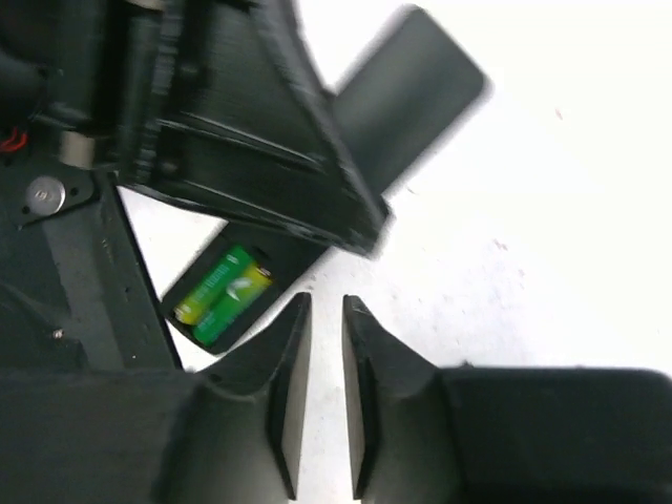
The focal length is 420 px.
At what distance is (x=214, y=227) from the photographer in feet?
1.06

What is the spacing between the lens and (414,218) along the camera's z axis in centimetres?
32.1

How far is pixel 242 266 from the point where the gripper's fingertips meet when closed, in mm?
35

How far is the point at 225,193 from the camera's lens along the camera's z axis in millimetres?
137

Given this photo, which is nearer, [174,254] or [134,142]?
[134,142]

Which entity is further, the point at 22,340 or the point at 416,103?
the point at 22,340

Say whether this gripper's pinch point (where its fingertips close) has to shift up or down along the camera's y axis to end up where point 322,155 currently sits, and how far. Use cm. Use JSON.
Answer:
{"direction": "up", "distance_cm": 4.9}

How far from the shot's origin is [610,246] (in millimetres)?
320

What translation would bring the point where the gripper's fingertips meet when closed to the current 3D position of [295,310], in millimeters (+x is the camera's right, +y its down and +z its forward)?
(-8, -1, -25)

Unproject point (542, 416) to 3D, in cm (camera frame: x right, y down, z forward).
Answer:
(1.6, 1.3, 3.2)

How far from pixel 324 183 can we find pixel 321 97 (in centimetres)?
2.7

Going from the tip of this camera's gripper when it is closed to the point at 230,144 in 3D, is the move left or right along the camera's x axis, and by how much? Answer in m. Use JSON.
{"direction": "left", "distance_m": 0.030}

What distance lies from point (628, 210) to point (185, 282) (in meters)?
0.33

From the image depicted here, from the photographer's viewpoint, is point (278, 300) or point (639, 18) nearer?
point (278, 300)

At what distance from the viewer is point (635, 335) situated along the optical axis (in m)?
0.32

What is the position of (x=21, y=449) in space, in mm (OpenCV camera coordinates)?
(-23, 15, 30)

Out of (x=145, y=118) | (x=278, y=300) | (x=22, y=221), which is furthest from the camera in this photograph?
(x=22, y=221)

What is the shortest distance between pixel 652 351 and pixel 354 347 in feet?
1.10

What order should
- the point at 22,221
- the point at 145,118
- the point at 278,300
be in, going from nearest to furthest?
the point at 145,118 → the point at 278,300 → the point at 22,221

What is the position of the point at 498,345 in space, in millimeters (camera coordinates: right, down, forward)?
(127, 74, 319)

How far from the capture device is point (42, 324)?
320mm

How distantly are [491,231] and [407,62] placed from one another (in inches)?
8.80

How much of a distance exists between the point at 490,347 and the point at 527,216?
0.10 metres

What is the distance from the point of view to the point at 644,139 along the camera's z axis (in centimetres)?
32.1

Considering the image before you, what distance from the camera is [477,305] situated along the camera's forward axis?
1.049 ft

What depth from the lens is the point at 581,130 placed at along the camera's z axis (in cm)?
32.1

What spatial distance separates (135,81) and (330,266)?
0.22 m
